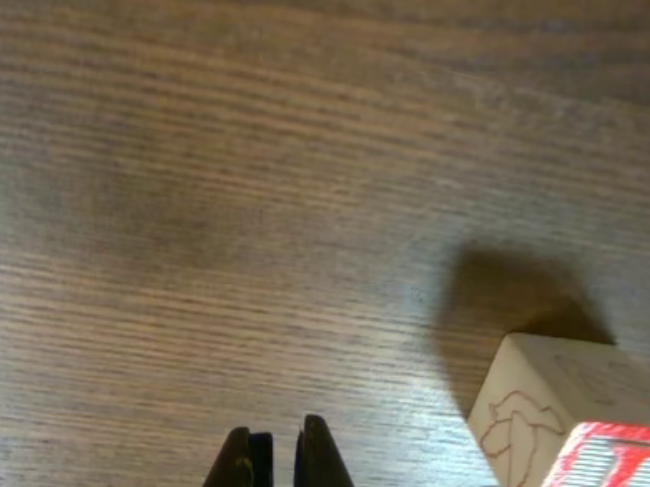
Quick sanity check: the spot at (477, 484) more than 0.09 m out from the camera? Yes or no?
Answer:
yes
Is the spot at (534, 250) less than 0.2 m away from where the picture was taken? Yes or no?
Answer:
yes
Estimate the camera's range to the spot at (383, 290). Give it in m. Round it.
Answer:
0.12 m
